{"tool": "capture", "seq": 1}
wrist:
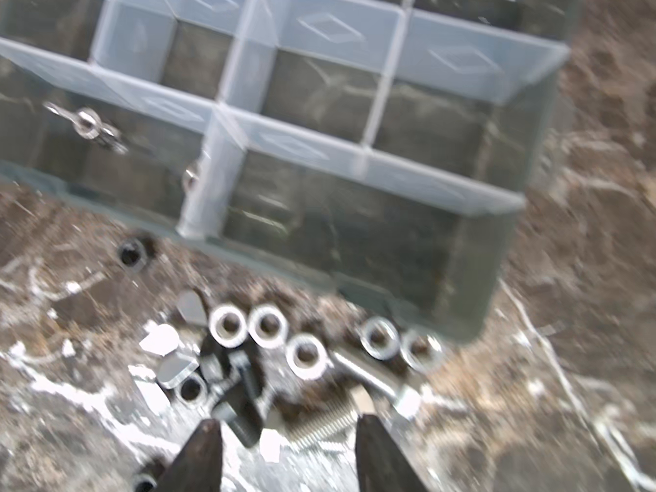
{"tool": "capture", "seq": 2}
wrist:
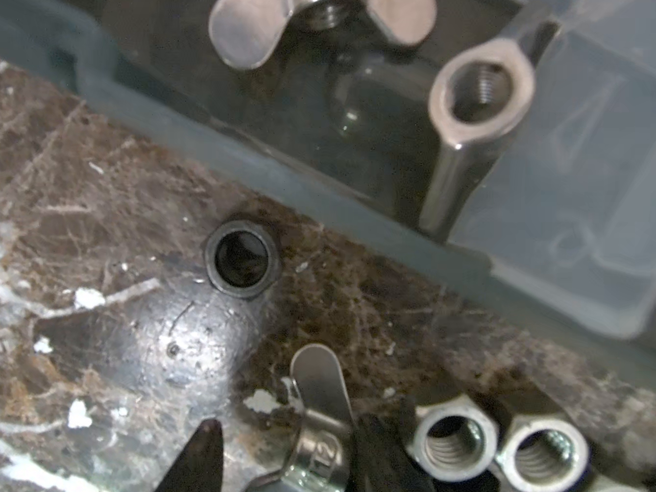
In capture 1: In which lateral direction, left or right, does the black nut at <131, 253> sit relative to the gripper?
Pretty sure it's left.
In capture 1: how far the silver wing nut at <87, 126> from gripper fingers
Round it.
It measures 22 centimetres.
